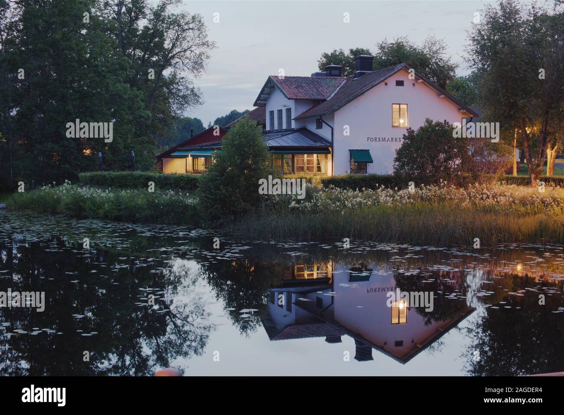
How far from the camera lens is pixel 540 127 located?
37.5 metres

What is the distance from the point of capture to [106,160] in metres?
40.2

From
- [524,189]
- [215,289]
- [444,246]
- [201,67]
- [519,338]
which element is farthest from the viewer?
[201,67]

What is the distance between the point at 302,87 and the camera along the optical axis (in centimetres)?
4194

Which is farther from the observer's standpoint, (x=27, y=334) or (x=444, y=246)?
(x=444, y=246)

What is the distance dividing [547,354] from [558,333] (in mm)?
1050

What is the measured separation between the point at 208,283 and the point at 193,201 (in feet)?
34.9

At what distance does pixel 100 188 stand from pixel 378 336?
1044 inches

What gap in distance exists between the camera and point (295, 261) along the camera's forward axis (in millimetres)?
14328

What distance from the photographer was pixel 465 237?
1667 centimetres

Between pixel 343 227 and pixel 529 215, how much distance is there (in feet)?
18.2

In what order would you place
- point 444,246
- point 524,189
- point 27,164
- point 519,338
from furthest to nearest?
point 27,164
point 524,189
point 444,246
point 519,338

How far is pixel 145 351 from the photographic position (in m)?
7.53

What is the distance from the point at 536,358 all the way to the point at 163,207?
17504 millimetres

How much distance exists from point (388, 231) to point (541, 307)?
7825 mm

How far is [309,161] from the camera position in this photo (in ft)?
125

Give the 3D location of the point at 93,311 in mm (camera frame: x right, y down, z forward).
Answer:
(-2969, 1640, 9328)

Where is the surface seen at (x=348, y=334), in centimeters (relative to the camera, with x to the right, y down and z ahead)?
(93, 178, 834)

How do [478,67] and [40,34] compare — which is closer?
[40,34]

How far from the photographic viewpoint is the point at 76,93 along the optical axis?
1507 inches

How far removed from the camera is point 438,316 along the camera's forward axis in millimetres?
9172

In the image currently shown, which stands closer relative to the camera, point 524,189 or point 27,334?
point 27,334

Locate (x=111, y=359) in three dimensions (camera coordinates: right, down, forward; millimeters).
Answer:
(-2061, 1835, 7184)
